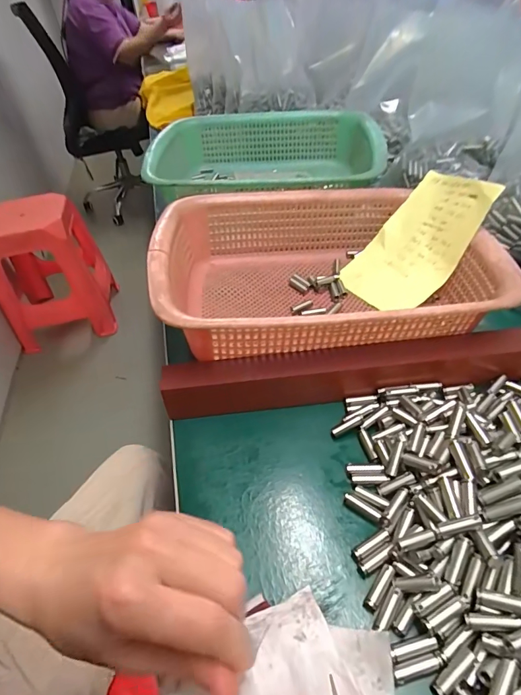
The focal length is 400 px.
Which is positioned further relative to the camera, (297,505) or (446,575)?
(297,505)

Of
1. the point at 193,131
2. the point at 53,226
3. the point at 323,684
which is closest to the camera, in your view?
the point at 323,684

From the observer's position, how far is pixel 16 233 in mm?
1277

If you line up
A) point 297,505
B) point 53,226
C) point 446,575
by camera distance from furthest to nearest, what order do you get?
point 53,226 > point 297,505 > point 446,575

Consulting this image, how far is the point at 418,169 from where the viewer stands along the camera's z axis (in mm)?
477

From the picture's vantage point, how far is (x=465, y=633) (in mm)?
204

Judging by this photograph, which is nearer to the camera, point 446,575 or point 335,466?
point 446,575

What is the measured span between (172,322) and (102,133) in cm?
210.4

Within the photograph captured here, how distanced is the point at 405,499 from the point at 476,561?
0.158 feet

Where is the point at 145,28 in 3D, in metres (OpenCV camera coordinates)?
(-0.582, -1.612, 2.013)

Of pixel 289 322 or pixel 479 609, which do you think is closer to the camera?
pixel 479 609

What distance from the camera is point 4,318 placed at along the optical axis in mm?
1473

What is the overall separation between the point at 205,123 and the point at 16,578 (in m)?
0.611

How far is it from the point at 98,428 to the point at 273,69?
4.883 ft

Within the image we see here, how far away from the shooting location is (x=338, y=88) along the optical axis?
65.1 cm

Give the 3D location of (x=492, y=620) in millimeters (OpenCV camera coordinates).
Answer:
(116, 136, 199)

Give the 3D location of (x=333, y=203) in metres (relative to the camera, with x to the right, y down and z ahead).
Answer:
(0.082, -0.161, 0.444)

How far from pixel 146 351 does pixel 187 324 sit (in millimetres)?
1520

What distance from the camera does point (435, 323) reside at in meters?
0.311

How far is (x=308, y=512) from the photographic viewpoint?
0.859 ft

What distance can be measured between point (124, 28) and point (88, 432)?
6.287 ft

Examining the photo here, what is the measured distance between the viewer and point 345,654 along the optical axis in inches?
8.03

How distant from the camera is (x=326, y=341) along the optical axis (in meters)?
0.313
